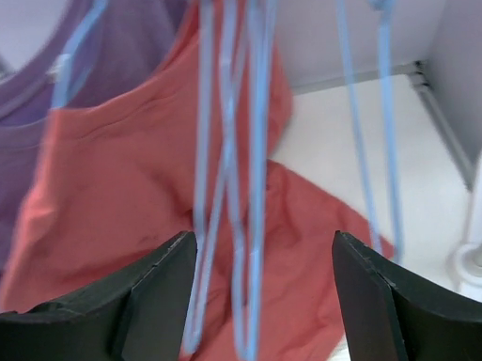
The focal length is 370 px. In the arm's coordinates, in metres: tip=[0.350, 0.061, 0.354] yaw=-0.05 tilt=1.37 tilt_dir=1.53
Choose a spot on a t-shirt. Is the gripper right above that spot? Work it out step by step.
T-shirt: pixel (131, 39)
Spot straight below the gripper: (291, 344)
Offset right in the image ≈ -0.153 m
Offset up in the image ≈ 0.279 m
Image right, in the arm's axes = (cos(yaw), sin(yaw)) = (cos(-0.05), sin(-0.05)) = (0.999, -0.050)
Image up, in the arm's axes = (-sin(yaw), cos(yaw)) = (0.050, 0.999)
Move = offset right · image right + offset up · image up = -0.153 · (0.999, -0.050) + 0.279 · (0.050, 0.999) = (-0.139, 0.286) m
New position = tip + move = (0.350, 0.061) + (-0.139, 0.286) = (0.211, 0.347) m
Distance to move = √((-0.139)² + 0.286²) = 0.318 m
Lined up (within 0.02 m)? 0.318 ≥ 0.02, so no
